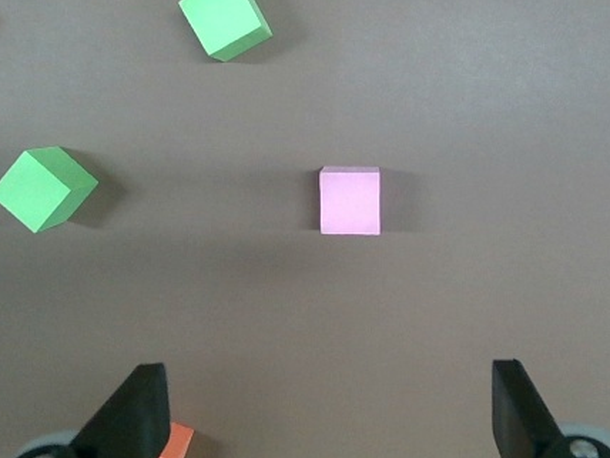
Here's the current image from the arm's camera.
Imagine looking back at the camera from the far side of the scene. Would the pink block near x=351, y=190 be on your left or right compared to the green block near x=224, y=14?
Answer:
left
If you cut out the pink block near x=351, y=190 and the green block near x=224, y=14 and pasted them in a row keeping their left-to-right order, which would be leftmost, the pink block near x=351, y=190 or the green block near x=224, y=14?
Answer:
the green block
